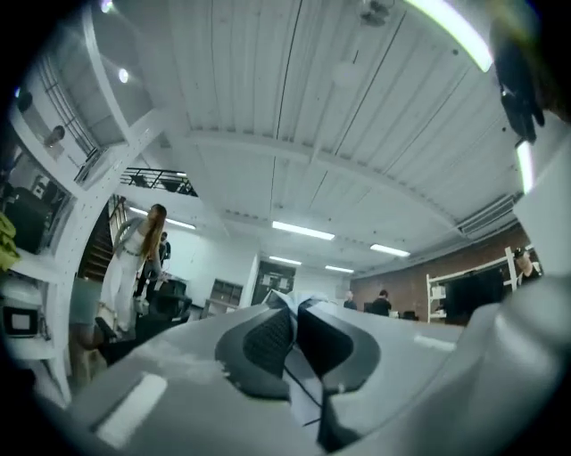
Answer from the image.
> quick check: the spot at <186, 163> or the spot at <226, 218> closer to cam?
the spot at <186, 163>
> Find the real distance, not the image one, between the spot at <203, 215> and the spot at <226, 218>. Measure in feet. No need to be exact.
about 3 feet
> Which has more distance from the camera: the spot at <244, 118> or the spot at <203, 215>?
the spot at <203, 215>
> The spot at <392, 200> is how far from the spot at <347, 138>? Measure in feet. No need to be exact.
about 4 feet
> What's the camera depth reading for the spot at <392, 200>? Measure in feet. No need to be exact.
about 6 feet
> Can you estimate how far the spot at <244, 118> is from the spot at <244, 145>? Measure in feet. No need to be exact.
about 1 foot
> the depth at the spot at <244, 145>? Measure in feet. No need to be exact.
about 4 feet
